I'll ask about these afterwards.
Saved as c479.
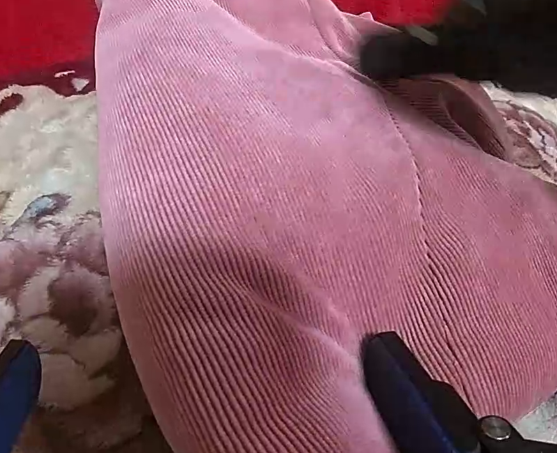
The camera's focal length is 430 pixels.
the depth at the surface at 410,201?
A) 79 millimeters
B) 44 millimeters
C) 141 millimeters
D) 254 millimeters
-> C)
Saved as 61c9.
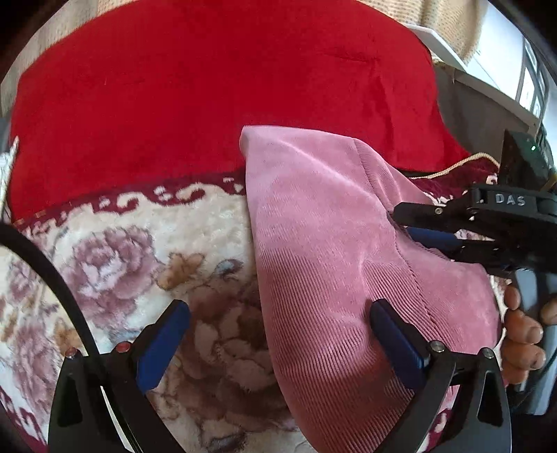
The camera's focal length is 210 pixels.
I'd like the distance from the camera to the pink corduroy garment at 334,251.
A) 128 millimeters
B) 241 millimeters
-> A)
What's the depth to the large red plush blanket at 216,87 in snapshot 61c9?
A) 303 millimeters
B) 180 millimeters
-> A)
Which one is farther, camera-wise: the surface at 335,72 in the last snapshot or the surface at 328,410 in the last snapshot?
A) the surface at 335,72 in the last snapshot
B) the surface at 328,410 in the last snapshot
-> A)
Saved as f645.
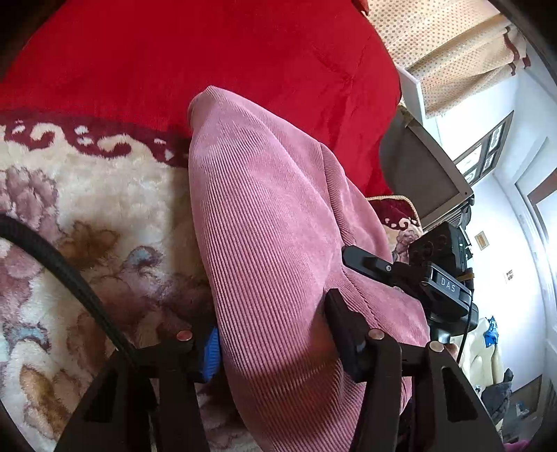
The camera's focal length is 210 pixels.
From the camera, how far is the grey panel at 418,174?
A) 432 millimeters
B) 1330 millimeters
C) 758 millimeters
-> C)
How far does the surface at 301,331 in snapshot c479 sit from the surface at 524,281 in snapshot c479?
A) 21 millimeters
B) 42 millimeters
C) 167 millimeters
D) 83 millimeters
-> D)
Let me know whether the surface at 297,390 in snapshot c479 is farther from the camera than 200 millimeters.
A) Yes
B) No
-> B)
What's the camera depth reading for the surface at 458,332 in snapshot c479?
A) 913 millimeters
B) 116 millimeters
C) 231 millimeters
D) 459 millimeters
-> B)
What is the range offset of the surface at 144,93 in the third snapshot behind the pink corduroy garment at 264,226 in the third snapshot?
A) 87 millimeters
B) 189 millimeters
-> A)
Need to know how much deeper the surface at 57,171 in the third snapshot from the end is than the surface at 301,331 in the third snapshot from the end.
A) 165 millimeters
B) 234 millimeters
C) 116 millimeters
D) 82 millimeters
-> C)
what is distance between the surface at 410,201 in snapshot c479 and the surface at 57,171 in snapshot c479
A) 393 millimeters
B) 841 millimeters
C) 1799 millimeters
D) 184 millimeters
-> D)
